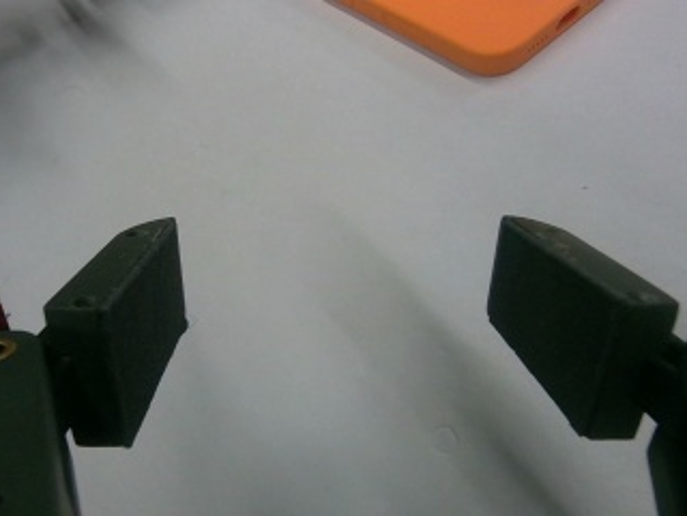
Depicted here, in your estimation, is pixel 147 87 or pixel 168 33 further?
pixel 168 33

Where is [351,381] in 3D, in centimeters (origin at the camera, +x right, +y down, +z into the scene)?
(0.2, 3.7, 14.0)

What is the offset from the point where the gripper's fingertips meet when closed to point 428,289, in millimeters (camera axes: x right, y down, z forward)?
(27, 3, 37)

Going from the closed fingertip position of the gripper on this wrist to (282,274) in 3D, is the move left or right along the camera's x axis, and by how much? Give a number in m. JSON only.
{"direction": "left", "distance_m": 0.021}

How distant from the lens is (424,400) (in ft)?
0.436

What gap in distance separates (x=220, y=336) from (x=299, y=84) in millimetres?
120

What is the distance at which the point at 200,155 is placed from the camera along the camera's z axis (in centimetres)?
20.4

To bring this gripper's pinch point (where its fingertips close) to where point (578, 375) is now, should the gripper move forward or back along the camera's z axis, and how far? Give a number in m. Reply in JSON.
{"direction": "back", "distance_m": 0.032}

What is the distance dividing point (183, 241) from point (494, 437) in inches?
5.08

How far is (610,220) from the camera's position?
0.148 metres

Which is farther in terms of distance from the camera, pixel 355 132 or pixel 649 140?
pixel 355 132

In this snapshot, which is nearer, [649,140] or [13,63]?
[649,140]

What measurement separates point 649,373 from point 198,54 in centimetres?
24.3

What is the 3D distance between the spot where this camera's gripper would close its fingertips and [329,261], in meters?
0.050

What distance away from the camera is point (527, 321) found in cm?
9.4

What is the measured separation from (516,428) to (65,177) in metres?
0.222

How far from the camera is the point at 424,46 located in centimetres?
20.3

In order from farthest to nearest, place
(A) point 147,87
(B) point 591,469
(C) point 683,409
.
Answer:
(A) point 147,87
(B) point 591,469
(C) point 683,409

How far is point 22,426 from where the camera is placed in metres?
0.052

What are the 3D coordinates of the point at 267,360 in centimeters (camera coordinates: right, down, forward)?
(-2.5, 3.3, 14.9)

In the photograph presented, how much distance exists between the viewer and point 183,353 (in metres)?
0.157

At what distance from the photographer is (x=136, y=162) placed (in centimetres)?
21.2

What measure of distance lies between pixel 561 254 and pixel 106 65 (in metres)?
0.272

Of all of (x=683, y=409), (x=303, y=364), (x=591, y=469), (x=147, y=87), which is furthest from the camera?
(x=147, y=87)

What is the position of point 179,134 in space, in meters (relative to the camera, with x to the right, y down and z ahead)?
(-0.078, -0.058, 0.214)

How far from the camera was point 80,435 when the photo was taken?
7.1 centimetres

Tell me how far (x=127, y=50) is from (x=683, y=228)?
0.278 metres
